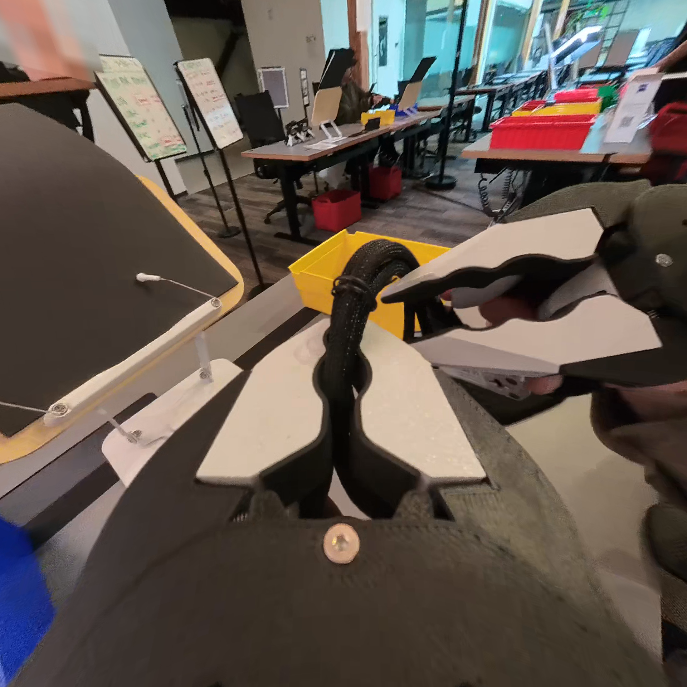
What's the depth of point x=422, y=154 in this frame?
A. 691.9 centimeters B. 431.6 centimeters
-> B.
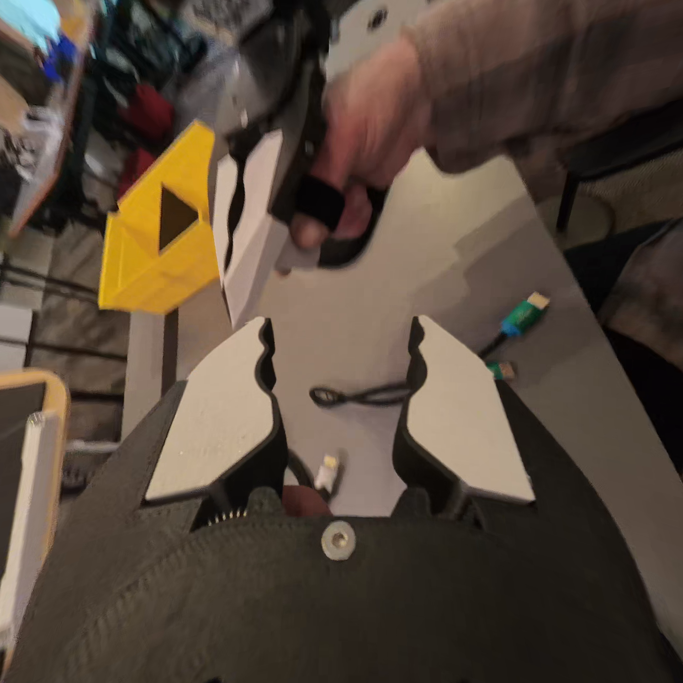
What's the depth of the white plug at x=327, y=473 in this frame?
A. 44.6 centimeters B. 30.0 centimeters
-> B.
